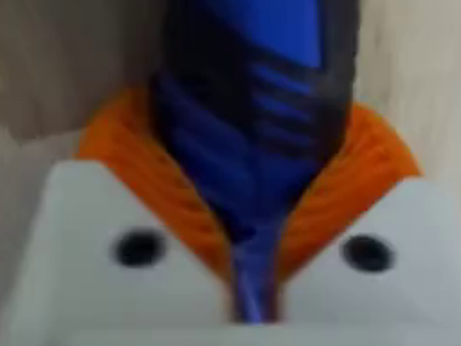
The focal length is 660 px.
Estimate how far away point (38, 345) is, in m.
0.120
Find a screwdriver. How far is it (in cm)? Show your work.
Position in the image: (251, 71)
Opposite edges: (151, 91), (353, 80)
Size in the image = sqrt((353 - 151)**2 + (91 - 80)**2) = 202 px
True size ~ 5.1 cm
Distance from the camera = focal length * true size / size in the image = 660 * 5.1 / 202 = 16.7 cm
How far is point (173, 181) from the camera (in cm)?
16.1
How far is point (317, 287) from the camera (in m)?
0.130
